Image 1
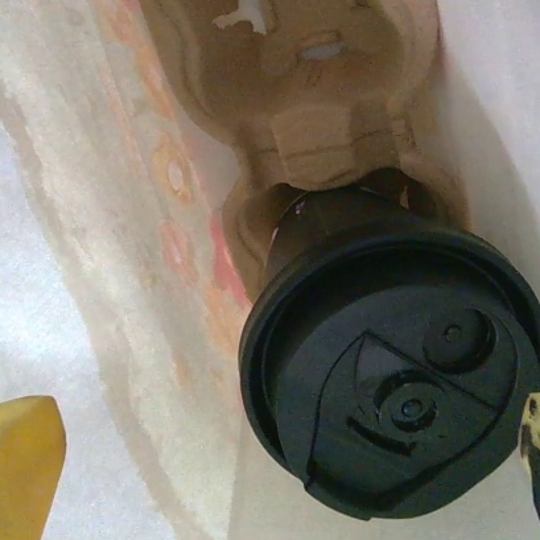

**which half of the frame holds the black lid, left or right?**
right

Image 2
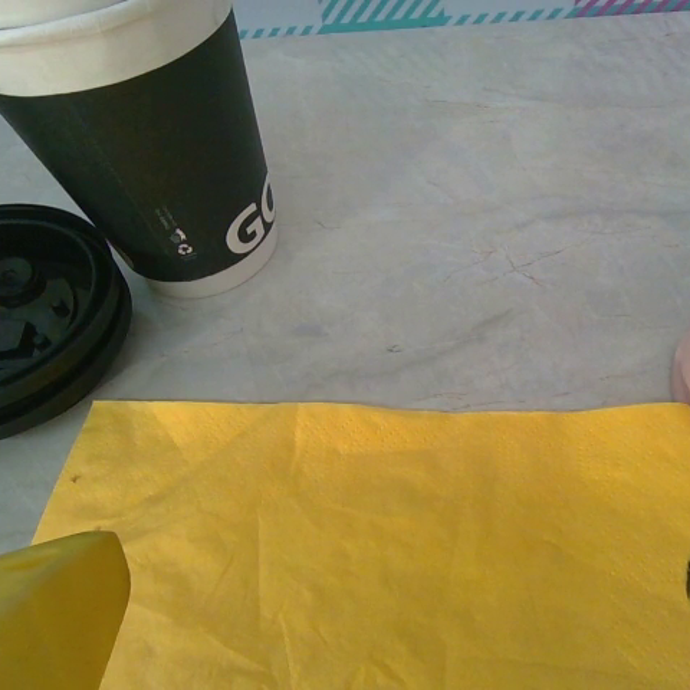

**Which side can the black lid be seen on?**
left

